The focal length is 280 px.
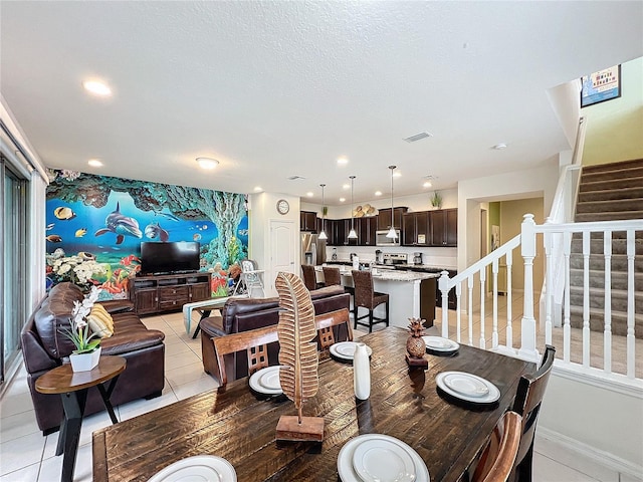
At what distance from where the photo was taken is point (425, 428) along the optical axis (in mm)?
1039

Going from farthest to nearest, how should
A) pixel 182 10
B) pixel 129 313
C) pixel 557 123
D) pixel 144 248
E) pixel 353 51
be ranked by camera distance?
pixel 144 248 > pixel 129 313 > pixel 557 123 > pixel 353 51 > pixel 182 10

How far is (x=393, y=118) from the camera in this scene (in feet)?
9.27

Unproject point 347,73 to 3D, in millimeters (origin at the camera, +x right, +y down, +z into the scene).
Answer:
(190, -1238, 2066)

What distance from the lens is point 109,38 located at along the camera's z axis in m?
1.71

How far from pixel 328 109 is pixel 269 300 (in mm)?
1954

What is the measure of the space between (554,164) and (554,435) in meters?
4.18

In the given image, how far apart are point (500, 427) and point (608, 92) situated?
306 inches

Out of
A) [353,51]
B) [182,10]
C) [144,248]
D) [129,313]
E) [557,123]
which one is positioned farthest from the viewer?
[144,248]

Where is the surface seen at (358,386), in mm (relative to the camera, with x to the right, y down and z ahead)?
(159, 629, 1210)

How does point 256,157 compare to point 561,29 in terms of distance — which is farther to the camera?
point 256,157

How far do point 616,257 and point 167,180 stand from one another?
7.11m

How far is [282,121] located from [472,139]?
231 cm

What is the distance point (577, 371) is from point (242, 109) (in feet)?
11.3

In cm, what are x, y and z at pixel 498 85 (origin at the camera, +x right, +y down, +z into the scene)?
(142, -124, 224)

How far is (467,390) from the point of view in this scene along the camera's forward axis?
127 cm

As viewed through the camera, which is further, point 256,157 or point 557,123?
point 256,157

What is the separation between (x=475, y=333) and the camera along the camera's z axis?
407 centimetres

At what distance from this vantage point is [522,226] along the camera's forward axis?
243 cm

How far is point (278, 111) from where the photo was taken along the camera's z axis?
267 centimetres

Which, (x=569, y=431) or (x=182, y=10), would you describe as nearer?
(x=182, y=10)

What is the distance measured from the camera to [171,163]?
4371 millimetres

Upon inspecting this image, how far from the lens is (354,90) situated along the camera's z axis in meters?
2.30
